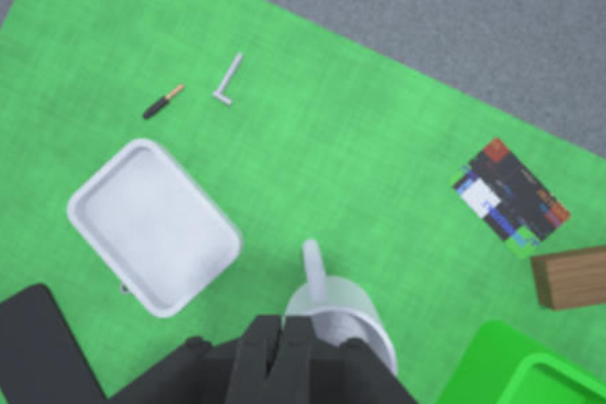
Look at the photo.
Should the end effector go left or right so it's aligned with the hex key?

left

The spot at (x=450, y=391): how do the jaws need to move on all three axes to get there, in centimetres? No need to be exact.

12 to the right, 10 down and 16 forward

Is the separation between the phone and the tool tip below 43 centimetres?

yes

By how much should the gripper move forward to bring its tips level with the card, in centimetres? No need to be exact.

18

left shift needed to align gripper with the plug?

yes

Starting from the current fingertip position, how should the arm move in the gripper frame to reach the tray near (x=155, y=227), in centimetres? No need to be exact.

12 to the left, 2 up and 18 forward

